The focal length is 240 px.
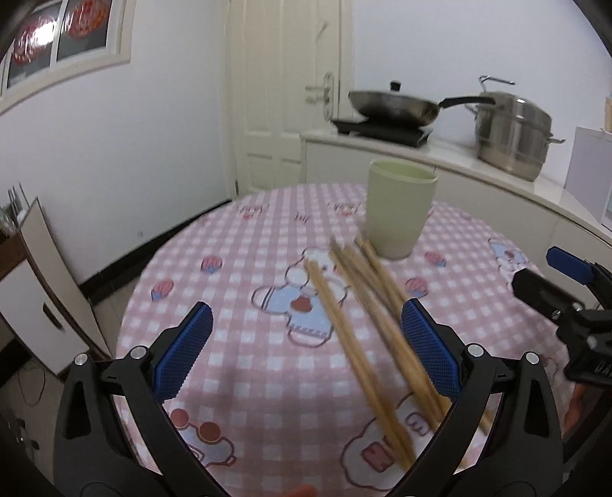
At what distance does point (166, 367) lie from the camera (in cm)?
6.3

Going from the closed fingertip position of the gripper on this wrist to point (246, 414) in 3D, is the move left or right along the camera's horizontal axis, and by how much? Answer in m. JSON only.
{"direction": "left", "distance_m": 0.042}

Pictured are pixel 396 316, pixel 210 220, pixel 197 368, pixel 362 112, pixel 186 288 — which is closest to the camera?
pixel 197 368

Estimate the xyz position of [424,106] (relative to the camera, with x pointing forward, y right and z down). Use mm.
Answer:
(546, 334, -374)

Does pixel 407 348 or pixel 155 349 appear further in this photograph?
pixel 407 348

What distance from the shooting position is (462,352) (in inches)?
2.53

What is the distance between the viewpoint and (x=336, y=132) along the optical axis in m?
0.691

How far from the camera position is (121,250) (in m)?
1.148

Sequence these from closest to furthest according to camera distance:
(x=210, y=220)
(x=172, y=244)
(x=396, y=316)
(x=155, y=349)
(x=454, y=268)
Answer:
1. (x=155, y=349)
2. (x=396, y=316)
3. (x=454, y=268)
4. (x=172, y=244)
5. (x=210, y=220)

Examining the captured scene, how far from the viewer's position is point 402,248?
0.255m

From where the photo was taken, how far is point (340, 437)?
0.110m

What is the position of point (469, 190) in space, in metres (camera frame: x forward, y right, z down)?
(0.460, 0.383, -0.108)

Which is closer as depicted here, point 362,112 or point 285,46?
point 362,112

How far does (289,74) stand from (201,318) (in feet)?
4.314

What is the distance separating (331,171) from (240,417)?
63.0 cm

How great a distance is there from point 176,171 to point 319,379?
1.551m

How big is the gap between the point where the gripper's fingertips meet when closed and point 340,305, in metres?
0.091

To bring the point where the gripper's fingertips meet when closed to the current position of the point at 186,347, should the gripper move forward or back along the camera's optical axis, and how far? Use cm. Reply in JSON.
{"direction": "back", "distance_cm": 5.0}

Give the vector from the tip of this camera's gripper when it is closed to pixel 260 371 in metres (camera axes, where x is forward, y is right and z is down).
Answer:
(0.023, -0.035, 0.066)

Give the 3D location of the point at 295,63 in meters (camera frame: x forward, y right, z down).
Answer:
(1.001, -0.069, -0.904)

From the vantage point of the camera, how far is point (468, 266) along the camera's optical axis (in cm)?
25.2

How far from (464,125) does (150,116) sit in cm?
160.3

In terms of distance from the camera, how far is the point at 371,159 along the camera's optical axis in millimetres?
576

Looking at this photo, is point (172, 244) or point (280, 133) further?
point (280, 133)

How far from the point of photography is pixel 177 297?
0.209m

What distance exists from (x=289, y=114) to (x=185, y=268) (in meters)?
1.170

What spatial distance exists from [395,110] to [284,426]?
2.399 feet
